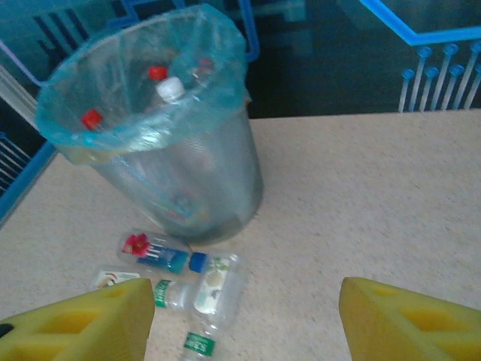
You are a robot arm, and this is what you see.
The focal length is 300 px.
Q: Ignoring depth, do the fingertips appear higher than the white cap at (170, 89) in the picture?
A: No.
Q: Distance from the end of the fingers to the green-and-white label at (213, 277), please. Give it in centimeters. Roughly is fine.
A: Looks like 33 centimeters.
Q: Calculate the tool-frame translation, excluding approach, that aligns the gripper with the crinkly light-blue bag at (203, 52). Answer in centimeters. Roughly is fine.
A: Move 6 centimeters to the left and 6 centimeters up.
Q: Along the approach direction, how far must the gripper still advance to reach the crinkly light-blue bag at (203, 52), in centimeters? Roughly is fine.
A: About 37 centimeters, forward only.
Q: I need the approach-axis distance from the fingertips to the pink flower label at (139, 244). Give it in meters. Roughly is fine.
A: About 0.31 meters, forward only.
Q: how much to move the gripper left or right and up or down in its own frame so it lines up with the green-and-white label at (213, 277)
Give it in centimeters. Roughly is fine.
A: The alignment correction needed for the green-and-white label at (213, 277) in gripper coordinates is 4 centimeters to the left and 22 centimeters down.
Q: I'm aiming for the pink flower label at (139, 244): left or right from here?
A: It's left for the pink flower label at (139, 244).
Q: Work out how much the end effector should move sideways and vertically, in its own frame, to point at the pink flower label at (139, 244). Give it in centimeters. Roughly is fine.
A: In the gripper's frame, pointing the fingers straight at the pink flower label at (139, 244) calls for a shift of 17 centimeters to the left and 23 centimeters down.
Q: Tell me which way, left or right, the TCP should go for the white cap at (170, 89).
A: Left, no doubt.
